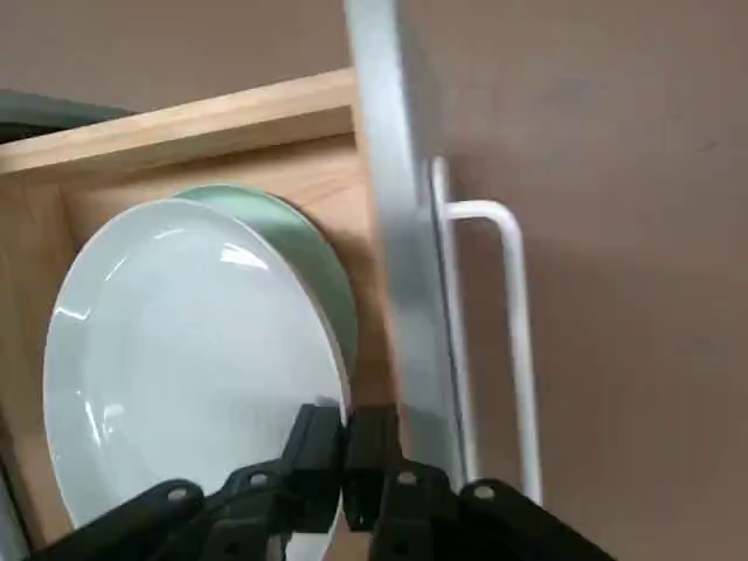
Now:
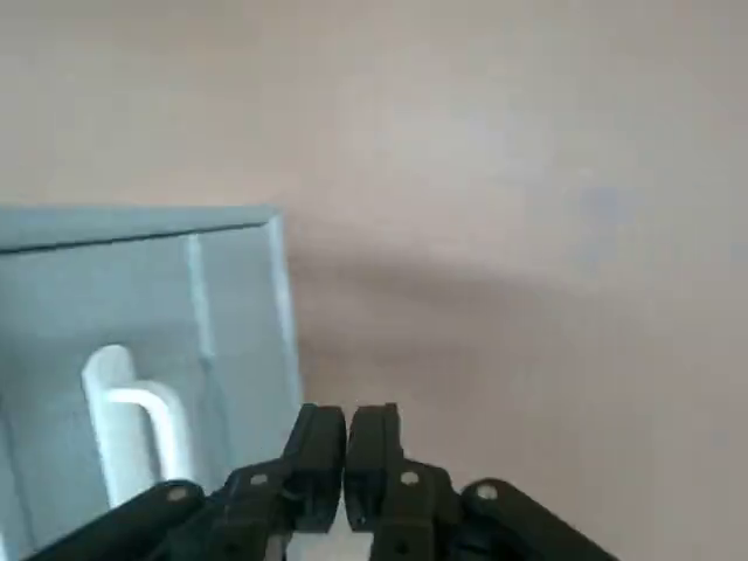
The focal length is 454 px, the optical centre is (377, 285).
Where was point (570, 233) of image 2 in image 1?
[535, 132]
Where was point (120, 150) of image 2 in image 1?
[110, 88]
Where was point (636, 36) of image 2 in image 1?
out of view
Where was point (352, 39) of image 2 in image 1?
out of view
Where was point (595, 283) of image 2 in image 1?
[563, 184]
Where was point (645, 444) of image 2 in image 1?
[624, 353]
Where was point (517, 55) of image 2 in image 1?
out of view
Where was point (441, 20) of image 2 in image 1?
out of view
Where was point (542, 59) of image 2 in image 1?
out of view
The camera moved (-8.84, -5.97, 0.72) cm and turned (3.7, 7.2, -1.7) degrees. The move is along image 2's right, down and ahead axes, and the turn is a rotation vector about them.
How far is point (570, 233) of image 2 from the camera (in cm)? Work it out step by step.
Same point in image 1: (535, 132)
Lens distortion: small
With the camera's turn undone = (535, 132) rotated by (-3.7, -7.2, 1.7) degrees = (475, 172)
Disparity in x = 475 - 570 = -95 px
Pixels from centre = 475 - 377 = 98 px
Depth = (focal length × move right - pixels from centre × move ahead) / disparity = (454 × (-8.84) - 98 × 0.72) / (-95) = (-4013.36 - 70.56) / (-95) = -4083.92 / (-95) = 43.0 cm
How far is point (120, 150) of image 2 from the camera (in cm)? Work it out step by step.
Same point in image 1: (110, 88)
Lens distortion: small
With the camera's turn undone = (110, 88) rotated by (-3.7, -7.2, 1.7) degrees = (42, 98)
Disparity in x = 42 - 120 = -78 px
Pixels from centre = 42 - 377 = -335 px
Depth = (focal length × move right - pixels from centre × move ahead) / disparity = (454 × (-8.84) - (-335) × 0.72) / (-78) = (-4013.36 - (-241.2)) / (-78) = -3772.16 / (-78) = 48.4 cm
